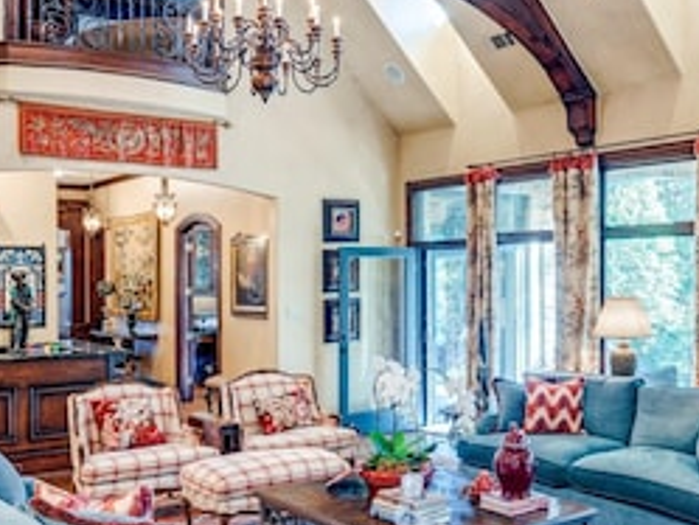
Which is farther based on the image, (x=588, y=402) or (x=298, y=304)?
(x=298, y=304)

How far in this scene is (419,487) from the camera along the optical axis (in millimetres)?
4359

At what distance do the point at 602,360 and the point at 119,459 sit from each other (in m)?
3.94

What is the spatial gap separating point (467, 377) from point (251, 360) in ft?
8.51

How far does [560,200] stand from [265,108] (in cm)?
299

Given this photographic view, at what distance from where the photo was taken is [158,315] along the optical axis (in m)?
11.9

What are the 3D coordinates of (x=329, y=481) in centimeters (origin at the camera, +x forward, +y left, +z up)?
(538, 10, -129)

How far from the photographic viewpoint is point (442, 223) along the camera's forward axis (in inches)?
372

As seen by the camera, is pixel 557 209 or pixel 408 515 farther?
pixel 557 209

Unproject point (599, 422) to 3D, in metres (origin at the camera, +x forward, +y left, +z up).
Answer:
(6.15, -1.76, -1.12)

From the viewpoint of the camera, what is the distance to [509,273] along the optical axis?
8617mm

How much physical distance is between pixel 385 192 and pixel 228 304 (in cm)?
234

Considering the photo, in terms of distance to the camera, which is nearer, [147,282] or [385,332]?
[385,332]

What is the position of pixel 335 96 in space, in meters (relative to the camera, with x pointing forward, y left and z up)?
(9.21, 0.12, 1.73)

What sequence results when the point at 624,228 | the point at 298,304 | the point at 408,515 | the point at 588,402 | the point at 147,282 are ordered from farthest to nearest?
the point at 147,282 > the point at 298,304 > the point at 624,228 > the point at 588,402 > the point at 408,515

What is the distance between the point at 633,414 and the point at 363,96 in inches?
188

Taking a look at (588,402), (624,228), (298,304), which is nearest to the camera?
(588,402)

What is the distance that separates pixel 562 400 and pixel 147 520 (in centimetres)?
358

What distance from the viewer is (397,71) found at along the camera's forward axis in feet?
29.0

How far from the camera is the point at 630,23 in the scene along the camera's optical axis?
669cm

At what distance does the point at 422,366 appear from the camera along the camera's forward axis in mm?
9572

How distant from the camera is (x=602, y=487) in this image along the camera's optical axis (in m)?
5.33

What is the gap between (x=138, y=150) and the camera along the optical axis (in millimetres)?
7882
